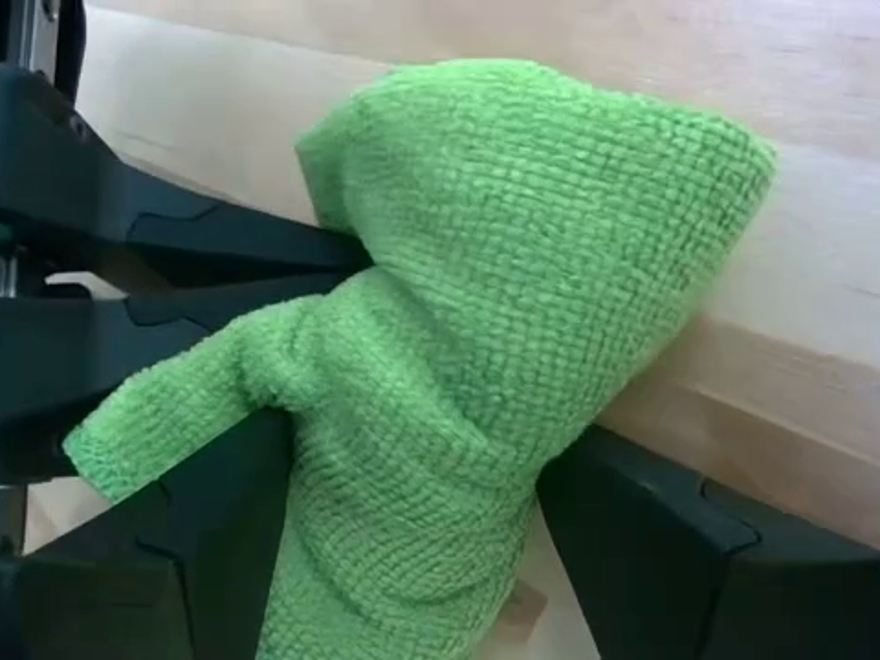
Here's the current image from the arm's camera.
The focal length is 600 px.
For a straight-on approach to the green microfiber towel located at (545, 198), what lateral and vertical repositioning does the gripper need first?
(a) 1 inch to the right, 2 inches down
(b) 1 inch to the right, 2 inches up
b
